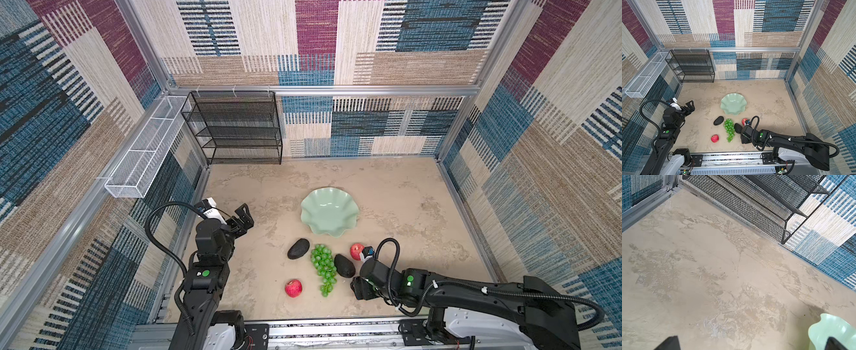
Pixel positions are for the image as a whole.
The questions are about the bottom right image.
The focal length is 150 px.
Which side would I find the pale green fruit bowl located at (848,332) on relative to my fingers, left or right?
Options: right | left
right

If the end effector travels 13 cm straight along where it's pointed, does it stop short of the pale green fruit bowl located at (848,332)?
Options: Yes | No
Yes

